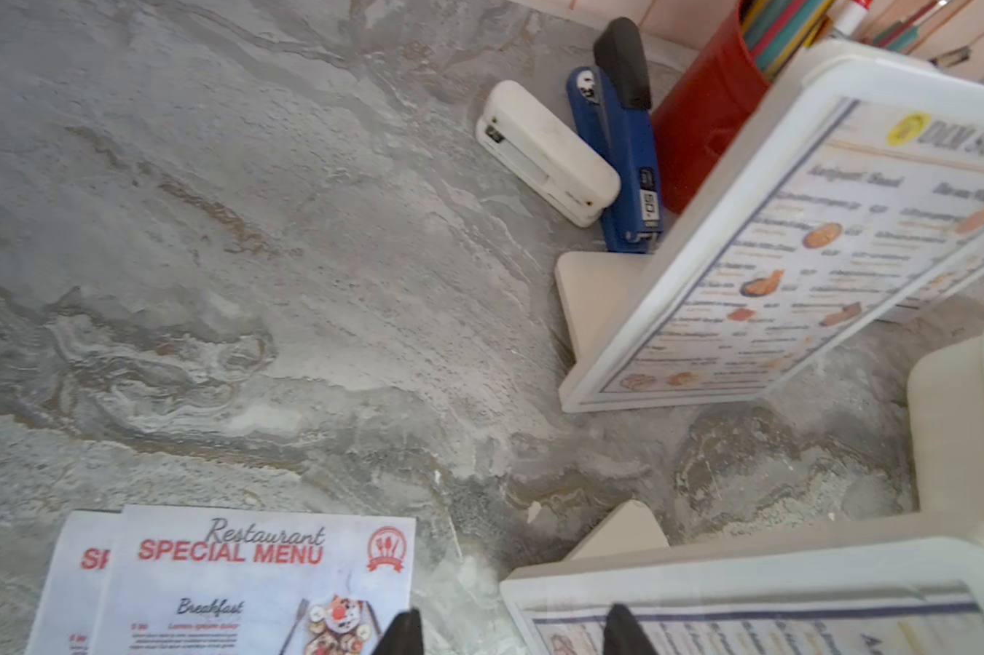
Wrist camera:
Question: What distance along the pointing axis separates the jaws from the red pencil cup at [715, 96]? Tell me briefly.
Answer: About 28.1 centimeters, forward only.

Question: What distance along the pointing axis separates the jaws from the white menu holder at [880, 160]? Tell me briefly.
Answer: About 12.1 centimeters, forward only.

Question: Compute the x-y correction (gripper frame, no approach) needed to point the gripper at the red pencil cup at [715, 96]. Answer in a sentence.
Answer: Shift 12.9 centimeters to the right and 8.3 centimeters up.

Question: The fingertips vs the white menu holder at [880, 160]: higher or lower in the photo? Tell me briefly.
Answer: The fingertips are lower in the photo.

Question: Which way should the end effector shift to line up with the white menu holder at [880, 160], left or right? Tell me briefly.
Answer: Right.

